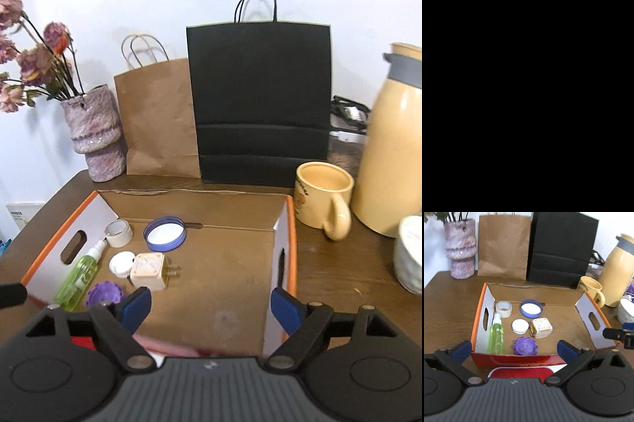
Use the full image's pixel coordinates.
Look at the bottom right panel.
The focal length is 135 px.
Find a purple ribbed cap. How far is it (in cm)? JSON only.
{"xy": [524, 346], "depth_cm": 28.2}
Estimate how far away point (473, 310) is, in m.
0.389
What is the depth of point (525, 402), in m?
0.045
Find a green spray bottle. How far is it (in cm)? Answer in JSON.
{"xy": [496, 337], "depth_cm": 28.5}
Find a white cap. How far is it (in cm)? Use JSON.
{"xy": [520, 326], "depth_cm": 33.4}
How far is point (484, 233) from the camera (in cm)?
46.6
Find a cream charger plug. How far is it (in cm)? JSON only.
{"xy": [541, 328], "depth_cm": 31.1}
